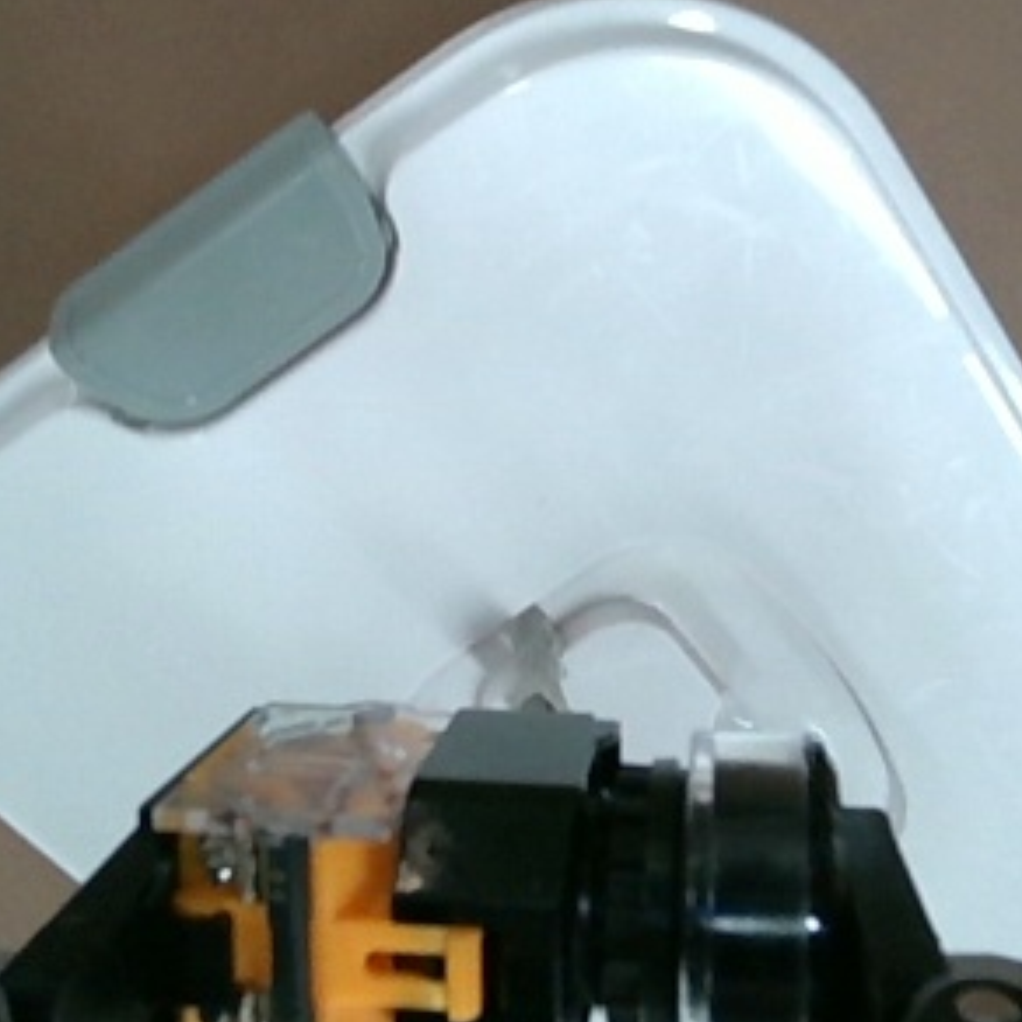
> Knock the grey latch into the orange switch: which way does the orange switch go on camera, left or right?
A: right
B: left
A
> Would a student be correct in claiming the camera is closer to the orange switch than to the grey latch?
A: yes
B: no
A
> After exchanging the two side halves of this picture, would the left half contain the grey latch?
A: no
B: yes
A
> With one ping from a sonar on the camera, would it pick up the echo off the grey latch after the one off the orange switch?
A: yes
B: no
A
